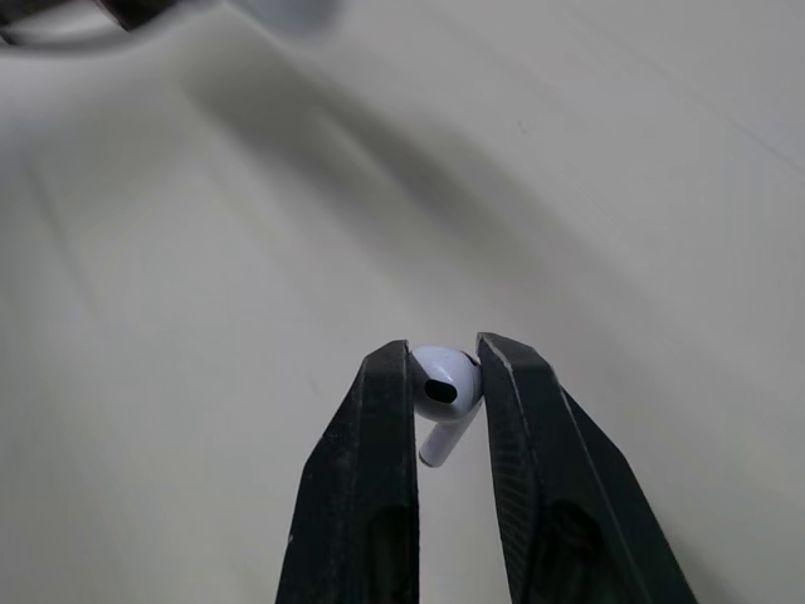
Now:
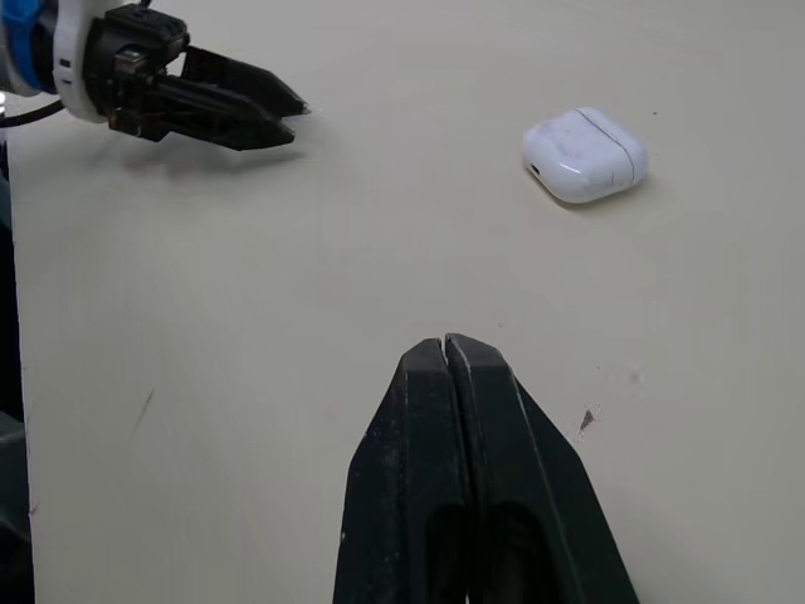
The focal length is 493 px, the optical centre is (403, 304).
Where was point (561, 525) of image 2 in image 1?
on the gripper
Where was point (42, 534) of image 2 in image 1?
out of view
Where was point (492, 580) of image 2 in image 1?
on the gripper
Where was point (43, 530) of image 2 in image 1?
out of view
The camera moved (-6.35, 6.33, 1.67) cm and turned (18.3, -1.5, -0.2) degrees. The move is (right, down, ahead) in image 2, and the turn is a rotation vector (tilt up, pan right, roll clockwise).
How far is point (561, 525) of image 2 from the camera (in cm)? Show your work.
Same point in image 1: it moves with the camera, so can't triangulate
Depth ≈ 5.8 cm
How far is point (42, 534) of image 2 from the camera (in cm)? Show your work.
Same point in image 1: out of view, so can't triangulate
Depth ≈ 16.6 cm
